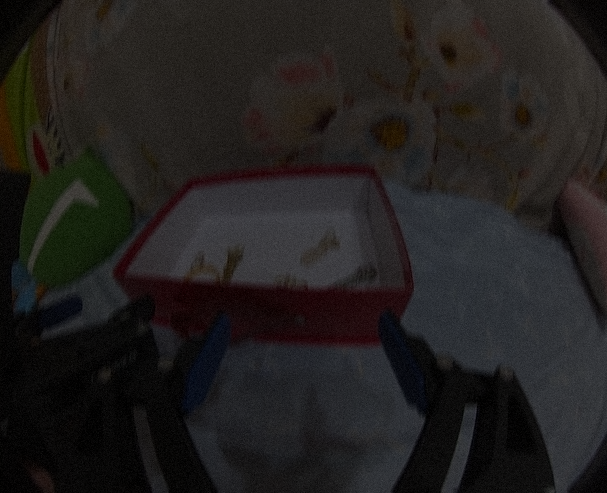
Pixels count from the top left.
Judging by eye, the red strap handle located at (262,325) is 20.5cm from the camera.
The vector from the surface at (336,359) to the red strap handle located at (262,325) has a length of 8.4cm.
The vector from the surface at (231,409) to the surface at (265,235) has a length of 26.9cm.
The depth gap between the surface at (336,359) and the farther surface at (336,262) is 9.9cm.
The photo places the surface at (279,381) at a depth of 20.5cm.
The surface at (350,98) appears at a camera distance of 31.7cm.
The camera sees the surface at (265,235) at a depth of 38.0cm.
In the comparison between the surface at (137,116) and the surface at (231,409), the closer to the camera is the surface at (231,409).
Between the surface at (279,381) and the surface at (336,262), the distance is 17.6cm.
